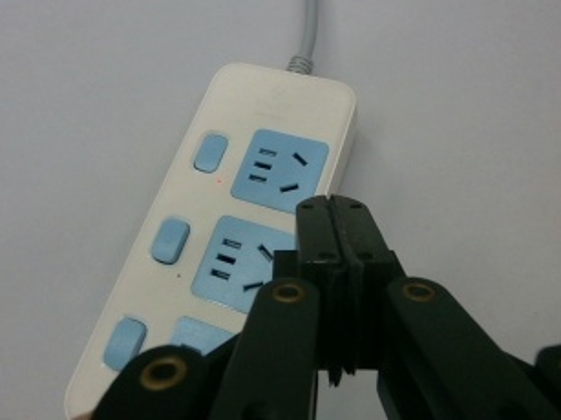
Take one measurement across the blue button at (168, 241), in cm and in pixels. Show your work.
True size ≈ 1.8 cm
Opposite edges: (160, 262), (178, 220)
Size in pixels = sqrt((178 - 160)^2 + (262 - 220)^2) = 46 px
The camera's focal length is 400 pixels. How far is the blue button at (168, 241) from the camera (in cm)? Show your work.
Distance from the camera = focal length * true size / size in pixels = 400 * 1.8 / 46 = 15.7 cm
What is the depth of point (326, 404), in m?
0.161
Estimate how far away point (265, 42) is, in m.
0.233
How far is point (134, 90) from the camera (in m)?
0.233
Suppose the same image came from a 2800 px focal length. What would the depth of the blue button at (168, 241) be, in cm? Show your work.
Distance from the camera = focal length * true size / size in pixels = 2800 * 1.8 / 46 = 109.6 cm
